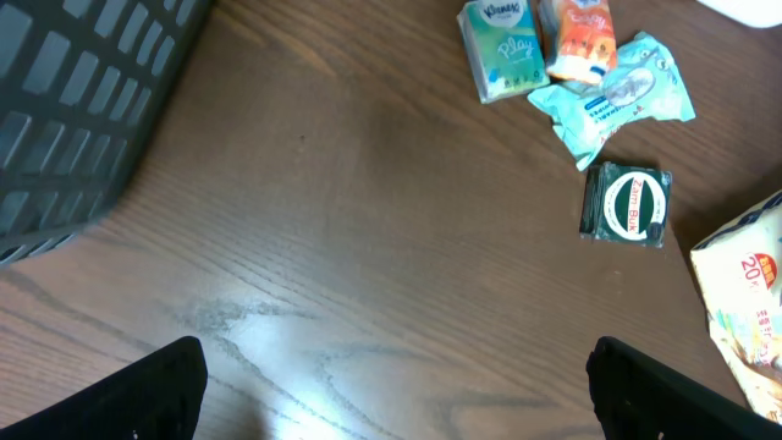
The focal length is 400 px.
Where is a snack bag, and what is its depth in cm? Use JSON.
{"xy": [577, 22], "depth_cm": 28.9}
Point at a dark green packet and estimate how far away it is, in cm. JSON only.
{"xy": [628, 190], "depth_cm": 32.2}
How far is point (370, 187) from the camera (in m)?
0.32
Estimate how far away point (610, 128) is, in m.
0.30
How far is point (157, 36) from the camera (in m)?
0.23
